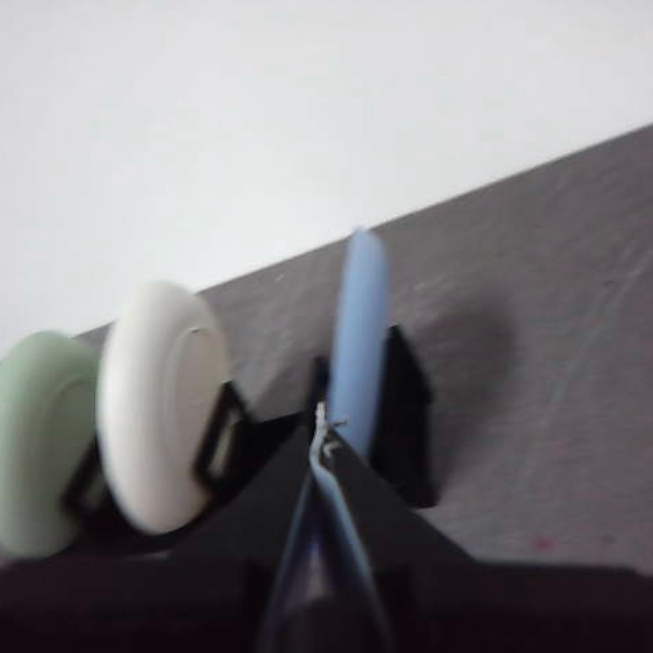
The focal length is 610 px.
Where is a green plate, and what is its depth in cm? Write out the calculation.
Pixel: (33, 418)
Edge pixels: (10, 556), (49, 332)
Size in pixels = sqrt((49 - 10)^2 + (556 - 332)^2) = 227 px
True size: about 18.1 cm
Distance from the camera = focal length * true size / size in pixels = 610 * 18.1 / 227 = 48.6 cm
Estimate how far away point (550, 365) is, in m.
0.48
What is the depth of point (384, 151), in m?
0.78
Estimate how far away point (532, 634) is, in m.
0.05
